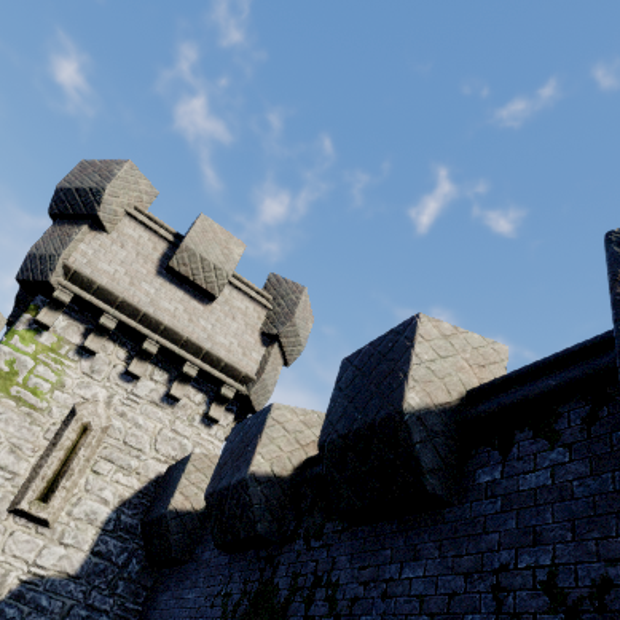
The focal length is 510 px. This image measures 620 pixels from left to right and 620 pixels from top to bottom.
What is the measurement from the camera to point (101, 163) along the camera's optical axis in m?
12.6

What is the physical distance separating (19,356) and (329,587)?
795 centimetres

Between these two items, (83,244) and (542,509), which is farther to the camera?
(83,244)

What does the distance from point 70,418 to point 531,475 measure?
29.1ft

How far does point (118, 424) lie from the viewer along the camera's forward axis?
411 inches

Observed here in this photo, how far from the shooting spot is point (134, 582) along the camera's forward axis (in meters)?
9.19

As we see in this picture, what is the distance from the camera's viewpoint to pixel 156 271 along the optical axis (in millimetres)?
12134

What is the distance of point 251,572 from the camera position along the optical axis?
6.49 meters

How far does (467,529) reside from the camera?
398cm

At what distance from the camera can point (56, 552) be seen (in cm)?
877

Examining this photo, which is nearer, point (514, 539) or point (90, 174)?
point (514, 539)

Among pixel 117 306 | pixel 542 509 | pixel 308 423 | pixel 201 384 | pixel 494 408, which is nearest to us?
pixel 542 509

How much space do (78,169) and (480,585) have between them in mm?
12338

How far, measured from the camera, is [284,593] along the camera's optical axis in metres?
5.57

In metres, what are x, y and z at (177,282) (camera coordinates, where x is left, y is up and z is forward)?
(3.12, 0.58, 12.32)

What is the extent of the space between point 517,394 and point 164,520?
6.81 meters

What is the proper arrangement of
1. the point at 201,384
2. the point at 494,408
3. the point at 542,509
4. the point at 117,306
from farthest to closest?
the point at 201,384 > the point at 117,306 > the point at 494,408 > the point at 542,509

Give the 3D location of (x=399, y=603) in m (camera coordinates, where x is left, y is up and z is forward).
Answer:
(-0.76, -2.52, 4.10)

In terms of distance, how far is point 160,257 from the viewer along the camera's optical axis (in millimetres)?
12373

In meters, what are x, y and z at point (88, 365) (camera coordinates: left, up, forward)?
(4.61, -1.21, 10.69)

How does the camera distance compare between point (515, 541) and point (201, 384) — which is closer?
point (515, 541)

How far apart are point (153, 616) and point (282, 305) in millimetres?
7756

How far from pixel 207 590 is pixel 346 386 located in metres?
4.16
